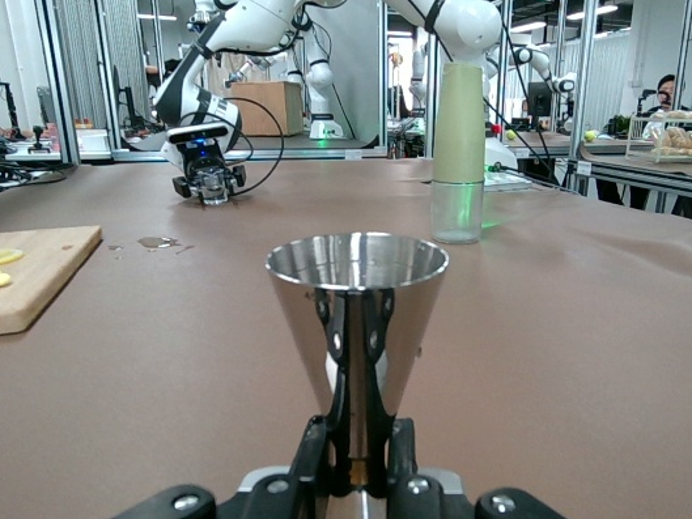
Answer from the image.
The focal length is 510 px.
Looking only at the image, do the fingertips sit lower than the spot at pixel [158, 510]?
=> no
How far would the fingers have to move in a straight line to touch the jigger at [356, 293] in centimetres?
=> 7.0 cm
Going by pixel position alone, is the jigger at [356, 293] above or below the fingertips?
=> above
